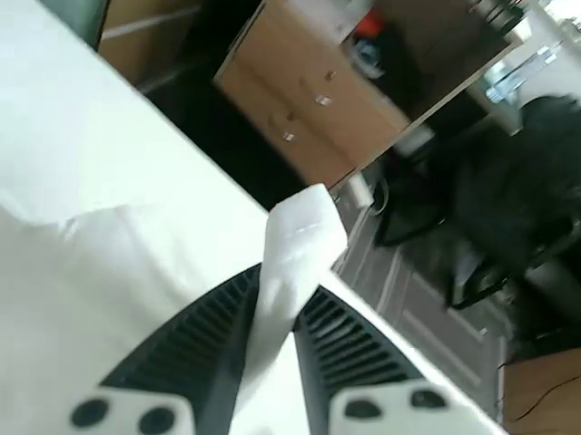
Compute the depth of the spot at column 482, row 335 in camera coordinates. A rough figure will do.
Roughly 7 ft.
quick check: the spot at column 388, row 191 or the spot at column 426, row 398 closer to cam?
The spot at column 426, row 398.
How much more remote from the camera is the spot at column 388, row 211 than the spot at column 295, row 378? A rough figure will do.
Roughly 6 ft.
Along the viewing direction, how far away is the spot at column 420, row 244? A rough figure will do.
Roughly 7 ft.
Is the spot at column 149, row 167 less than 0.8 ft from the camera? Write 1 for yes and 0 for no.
0
